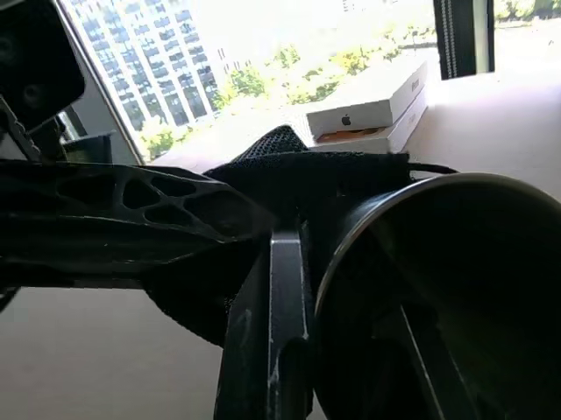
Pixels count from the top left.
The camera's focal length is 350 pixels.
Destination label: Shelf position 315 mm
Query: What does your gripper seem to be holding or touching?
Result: A dark, round, cup-like container
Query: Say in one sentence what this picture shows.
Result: Black gripper parts and a dark, open cup-like container fill the foreground, with white boxes and a bright window behind them.
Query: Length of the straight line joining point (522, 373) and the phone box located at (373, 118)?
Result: 13.1 inches
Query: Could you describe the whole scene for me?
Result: Dark gripper parts and a round, open container take up much of the view, above a pale surface. Behind them, white boxes, one with an apple logo, are stacked near a window. Outside, there are green trees and a tall building in bright light.
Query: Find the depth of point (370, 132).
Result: 15.2 inches
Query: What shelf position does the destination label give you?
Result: The label gives a shelf position of 315 mm.
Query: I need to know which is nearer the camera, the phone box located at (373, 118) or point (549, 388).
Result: point (549, 388)
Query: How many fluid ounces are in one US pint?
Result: 16 US fluid ounces
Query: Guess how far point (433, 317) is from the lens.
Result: 2.5 inches
